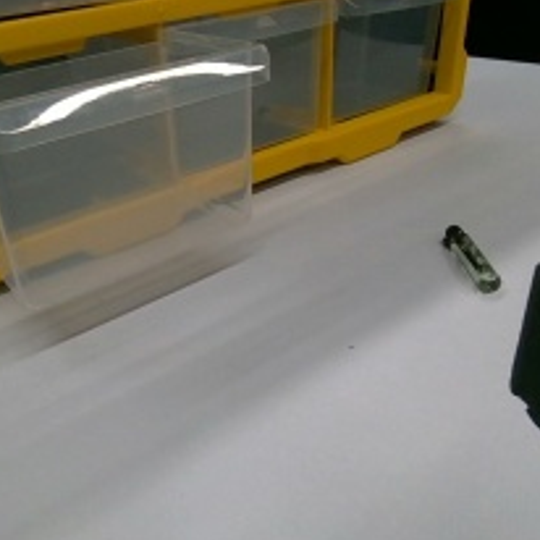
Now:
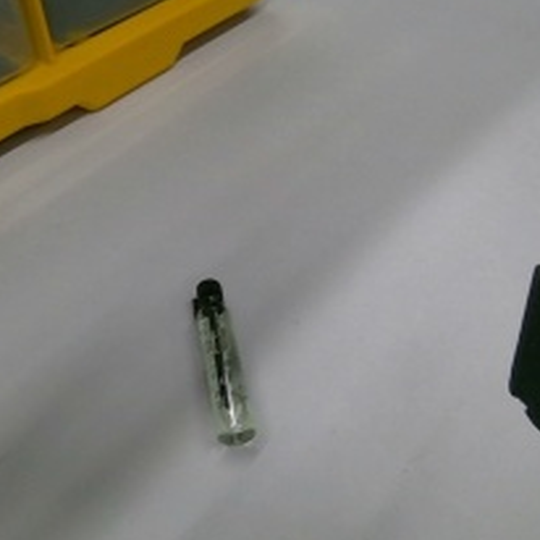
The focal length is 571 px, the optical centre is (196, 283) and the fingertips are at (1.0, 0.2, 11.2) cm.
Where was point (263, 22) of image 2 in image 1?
[453, 128]
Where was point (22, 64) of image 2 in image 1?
[308, 128]
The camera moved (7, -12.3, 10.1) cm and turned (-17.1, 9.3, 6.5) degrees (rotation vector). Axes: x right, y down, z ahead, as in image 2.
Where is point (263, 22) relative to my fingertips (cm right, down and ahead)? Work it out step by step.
Match in image 1: (453, 128)
Lens distortion: small
Without the rotation = (453, 128) rotated by (17.1, -9.3, -6.5) degrees = (345, -88)
Shift in y = -88 − 22 = -110 px
Pixels from centre = -88 − 283 = -371 px
Depth = (focal length × move down − pixels from centre × move ahead) ÷ shift = (571 × (-12.3) − (-371) × 10.1) ÷ (-110) = (-7023.3 − (-3747.1)) ÷ (-110) = -3276.2 ÷ (-110) = 29.8 cm
Right of the camera = (x − centre x) × depth ÷ focal length = (263 − 196) × 29.8 ÷ 571 = 3.5 cm
Down from the camera = (y − centre y) × depth ÷ focal length = (22 − 283) × 29.8 ÷ 571 = -13.6 cm
Offset = (right, down, depth) − fingertips = (3.5, -13.6, 29.8) − (1.0, 0.2, 11.2) = (2.5, -13.8, 18.6) cm
Would closing now pinch that exact spot? no
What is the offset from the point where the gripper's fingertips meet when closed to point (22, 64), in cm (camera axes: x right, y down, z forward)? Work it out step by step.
Match in image 1: (308, 128)
Lens distortion: small
Without the rotation = (308, 128) rotated by (17.1, -9.3, -6.5) degrees = (192, -81)
Shift in x = 192 − 22 = 170 px
Pixels from centre = 192 − 196 = -4 px
Depth = (focal length × move right − pixels from centre × move ahead) ÷ shift = (571 × 7 − (-4) × 10.1) ÷ 170 = (3997 − (-40.4)) ÷ 170 = 4037.4 ÷ 170 = 23.7 cm
Right of the camera = (x − centre x) × depth ÷ focal length = (22 − 196) × 23.7 ÷ 571 = -7.2 cm
Down from the camera = (y − centre y) × depth ÷ focal length = (64 − 283) × 23.7 ÷ 571 = -9.1 cm
Offset = (right, down, depth) − fingertips = (-7.2, -9.1, 23.7) − (1.0, 0.2, 11.2) = (-8.2, -9.3, 12.5) cm
Would closing now pinch that exact spot? no
